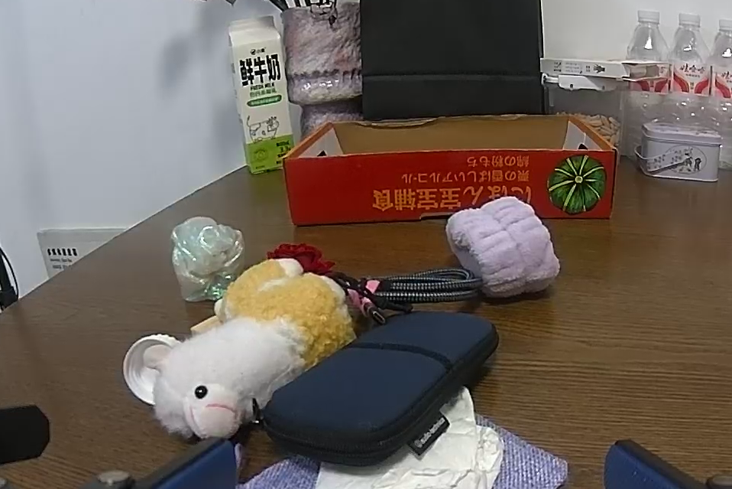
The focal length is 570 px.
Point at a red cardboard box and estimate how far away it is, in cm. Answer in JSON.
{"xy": [406, 170], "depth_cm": 52.6}
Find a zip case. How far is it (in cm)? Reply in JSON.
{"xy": [376, 398], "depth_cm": 23.9}
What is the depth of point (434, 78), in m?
0.728
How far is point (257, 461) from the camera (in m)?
0.260
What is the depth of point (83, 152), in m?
1.072
